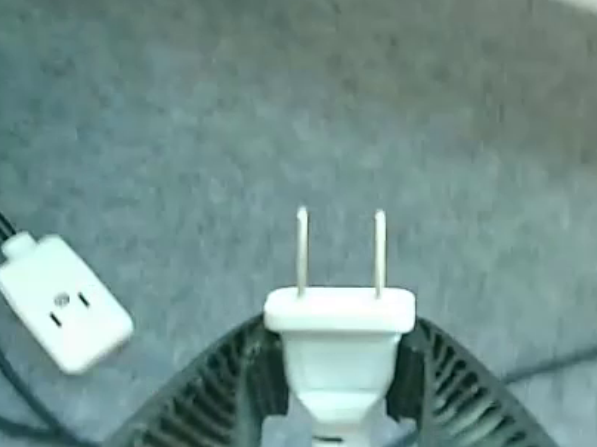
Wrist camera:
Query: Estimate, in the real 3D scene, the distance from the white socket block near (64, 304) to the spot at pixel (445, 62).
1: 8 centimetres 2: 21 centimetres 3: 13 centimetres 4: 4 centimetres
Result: 2
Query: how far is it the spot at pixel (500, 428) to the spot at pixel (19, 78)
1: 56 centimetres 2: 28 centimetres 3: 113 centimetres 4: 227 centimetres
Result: 2
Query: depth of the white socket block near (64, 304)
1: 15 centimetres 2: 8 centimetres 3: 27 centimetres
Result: 3
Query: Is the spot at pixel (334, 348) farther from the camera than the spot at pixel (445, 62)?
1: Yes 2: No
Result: 2
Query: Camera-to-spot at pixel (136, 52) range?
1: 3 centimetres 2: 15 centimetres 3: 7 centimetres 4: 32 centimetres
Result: 4
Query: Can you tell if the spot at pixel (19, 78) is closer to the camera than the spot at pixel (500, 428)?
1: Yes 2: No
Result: 2
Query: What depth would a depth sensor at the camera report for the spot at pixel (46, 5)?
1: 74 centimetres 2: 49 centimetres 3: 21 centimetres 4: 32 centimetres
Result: 4
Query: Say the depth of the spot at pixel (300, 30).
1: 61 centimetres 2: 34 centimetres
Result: 2
